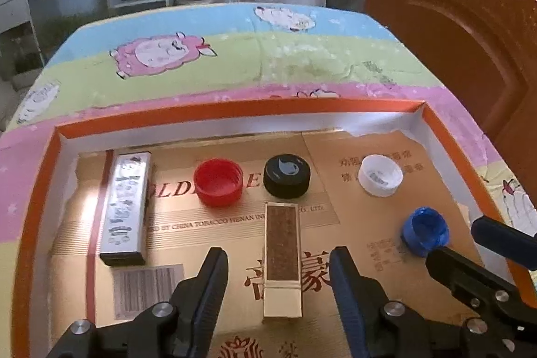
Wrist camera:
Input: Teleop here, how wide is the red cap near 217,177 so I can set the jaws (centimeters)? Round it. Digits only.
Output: 3
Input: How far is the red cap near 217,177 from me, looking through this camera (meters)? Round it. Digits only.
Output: 0.17
